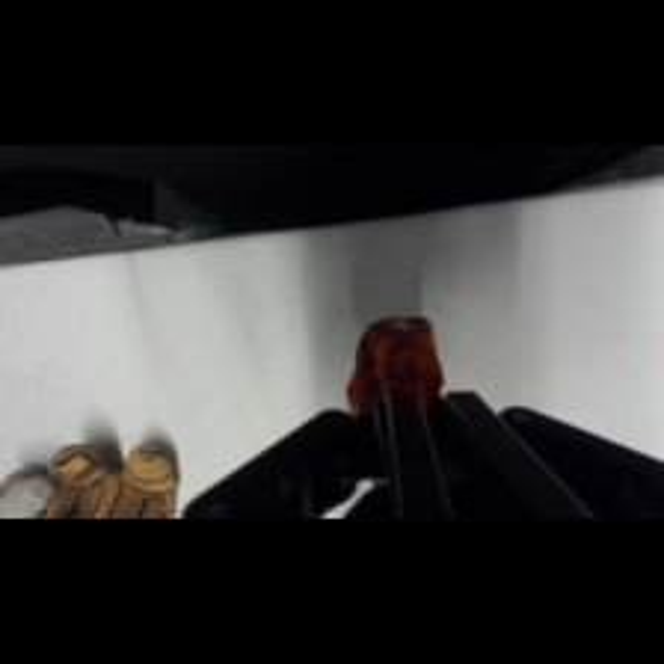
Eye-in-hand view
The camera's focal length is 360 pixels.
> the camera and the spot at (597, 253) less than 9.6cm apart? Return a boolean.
false
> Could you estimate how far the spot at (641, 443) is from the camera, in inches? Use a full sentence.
From where the picture was taken, the spot at (641, 443) is about 9.6in away.
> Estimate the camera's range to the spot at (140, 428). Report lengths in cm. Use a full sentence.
In this image, the depth of the spot at (140, 428) is roughly 27.2cm.
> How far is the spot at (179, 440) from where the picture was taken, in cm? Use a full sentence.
The depth of the spot at (179, 440) is 27.1cm.
